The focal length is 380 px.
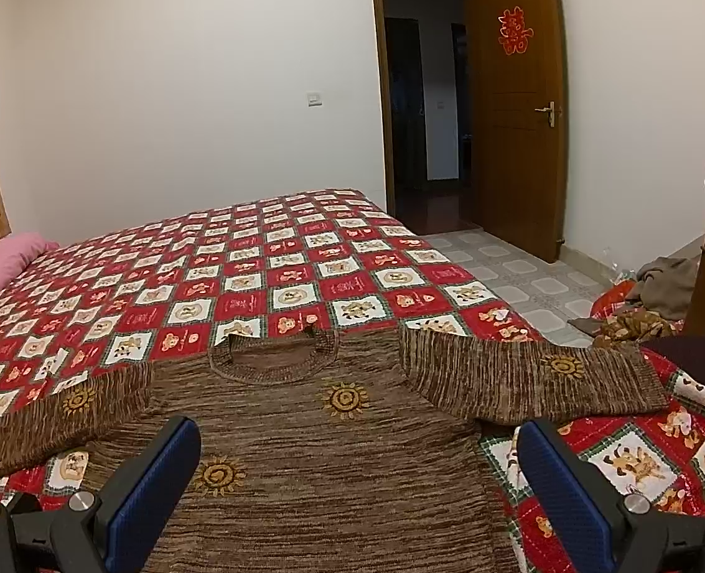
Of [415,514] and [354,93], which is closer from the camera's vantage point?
[415,514]

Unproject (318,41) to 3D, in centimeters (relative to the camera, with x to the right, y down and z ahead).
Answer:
(-21.2, -150.5, 199.2)

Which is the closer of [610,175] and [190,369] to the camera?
[190,369]

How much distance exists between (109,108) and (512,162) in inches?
99.61

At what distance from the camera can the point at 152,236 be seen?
120.2 centimetres

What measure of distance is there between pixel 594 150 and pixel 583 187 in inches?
9.26

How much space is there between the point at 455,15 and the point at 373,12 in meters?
2.208

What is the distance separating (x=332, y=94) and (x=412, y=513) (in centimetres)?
233.8

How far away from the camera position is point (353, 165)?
93.01 inches

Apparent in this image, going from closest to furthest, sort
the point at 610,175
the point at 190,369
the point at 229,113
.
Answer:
the point at 190,369
the point at 610,175
the point at 229,113

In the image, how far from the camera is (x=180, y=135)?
1.952m

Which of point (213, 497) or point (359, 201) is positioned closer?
point (213, 497)

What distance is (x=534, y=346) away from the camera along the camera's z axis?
436mm

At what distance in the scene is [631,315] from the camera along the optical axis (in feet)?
3.809

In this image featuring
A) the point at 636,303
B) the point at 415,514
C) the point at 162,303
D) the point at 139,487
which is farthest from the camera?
the point at 636,303

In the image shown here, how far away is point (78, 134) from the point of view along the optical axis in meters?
1.688

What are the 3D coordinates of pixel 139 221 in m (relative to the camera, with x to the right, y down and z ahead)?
(-1.274, -0.407, 2.025)

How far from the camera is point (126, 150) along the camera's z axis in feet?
6.072

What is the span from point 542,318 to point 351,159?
1.490 m

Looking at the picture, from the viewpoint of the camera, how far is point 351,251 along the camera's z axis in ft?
2.687

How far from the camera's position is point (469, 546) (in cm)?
23.0

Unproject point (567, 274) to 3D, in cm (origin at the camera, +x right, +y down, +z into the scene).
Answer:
(124.2, -8.3, 197.3)

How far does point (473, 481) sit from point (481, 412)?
2.88 inches
